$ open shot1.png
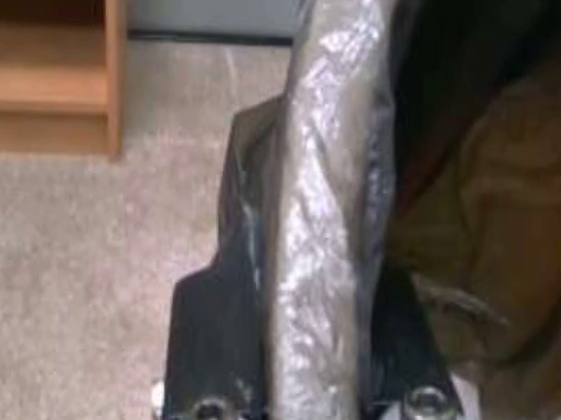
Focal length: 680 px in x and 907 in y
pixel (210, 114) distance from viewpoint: 1072 millimeters
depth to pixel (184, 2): 1190 millimeters
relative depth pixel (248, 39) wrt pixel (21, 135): 305 millimeters
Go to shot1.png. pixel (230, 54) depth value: 1211 millimeters
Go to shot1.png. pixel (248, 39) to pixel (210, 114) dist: 209 millimeters
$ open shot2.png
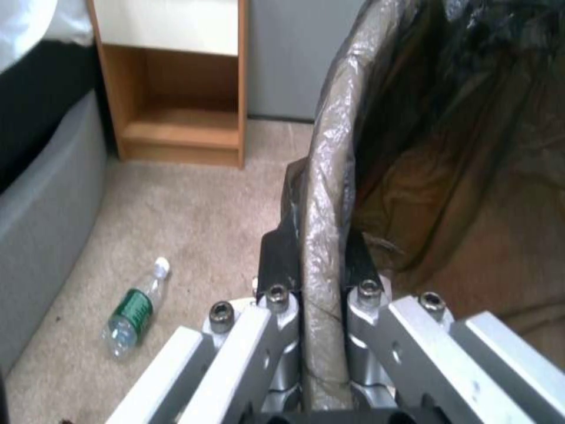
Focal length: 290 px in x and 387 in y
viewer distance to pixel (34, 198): 485 millimeters
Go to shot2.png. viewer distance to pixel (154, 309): 591 millimeters
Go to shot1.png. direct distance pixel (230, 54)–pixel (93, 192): 400 millimeters
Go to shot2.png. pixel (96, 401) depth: 473 millimeters
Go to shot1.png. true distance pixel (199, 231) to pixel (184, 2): 441 millimeters
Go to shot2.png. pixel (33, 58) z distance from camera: 535 millimeters
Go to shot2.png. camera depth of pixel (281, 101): 1185 millimeters
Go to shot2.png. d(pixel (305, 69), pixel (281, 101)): 141 millimeters
